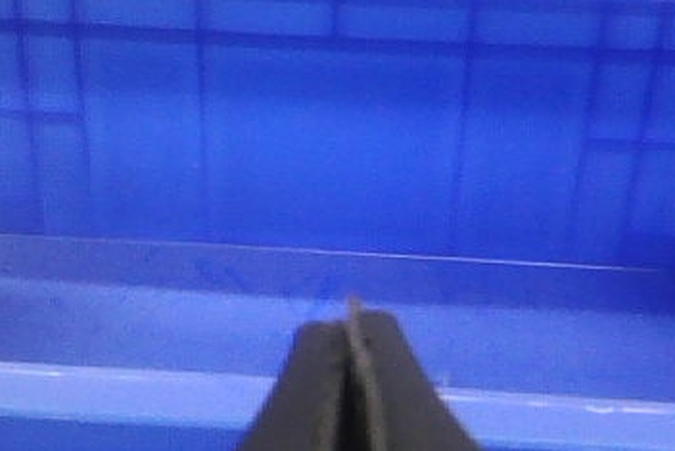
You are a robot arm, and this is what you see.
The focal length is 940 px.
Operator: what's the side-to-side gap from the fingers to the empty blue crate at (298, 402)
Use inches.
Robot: 0.2 inches left.
